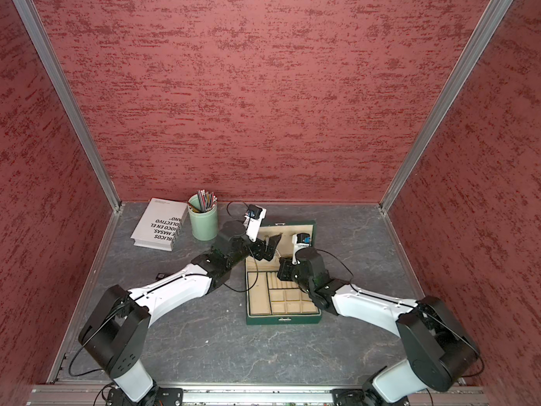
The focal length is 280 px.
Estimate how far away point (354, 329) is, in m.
0.892
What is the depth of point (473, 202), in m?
0.812
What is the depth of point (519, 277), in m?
0.677
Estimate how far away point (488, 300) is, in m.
0.762
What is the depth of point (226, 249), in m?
0.638
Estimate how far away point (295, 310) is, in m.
0.867
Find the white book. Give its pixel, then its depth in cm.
(159, 226), 109.3 cm
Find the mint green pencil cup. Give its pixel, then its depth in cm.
(208, 227), 104.0 cm
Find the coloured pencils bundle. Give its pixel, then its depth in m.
(207, 200), 1.042 m
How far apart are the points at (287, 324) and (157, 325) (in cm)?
41.4
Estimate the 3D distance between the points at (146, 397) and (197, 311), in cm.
31.4
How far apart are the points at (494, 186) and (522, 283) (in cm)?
25.2
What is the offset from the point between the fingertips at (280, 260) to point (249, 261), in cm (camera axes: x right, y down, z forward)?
-9.9, 0.7, 4.2
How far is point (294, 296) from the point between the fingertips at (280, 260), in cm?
12.3
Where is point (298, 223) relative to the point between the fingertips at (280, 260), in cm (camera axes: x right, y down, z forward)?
5.2, -11.9, -3.2
